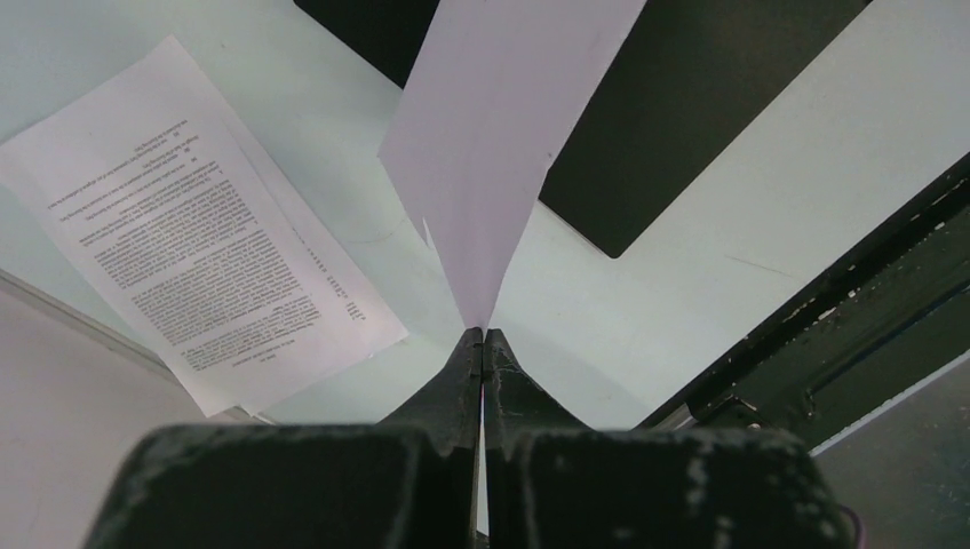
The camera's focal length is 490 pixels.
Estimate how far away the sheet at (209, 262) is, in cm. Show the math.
Actual span ≈ 30.4 cm
Opposite edges: (81, 99), (306, 386)
Span in the image = √((306 - 81)² + (386 - 99)²) = 365 px
Distance from the camera = focal length × actual span / span in the image = 490 × 30.4 / 365 = 40.8 cm
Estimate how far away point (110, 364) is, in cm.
52.4
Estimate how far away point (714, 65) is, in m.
0.338
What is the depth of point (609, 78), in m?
0.347
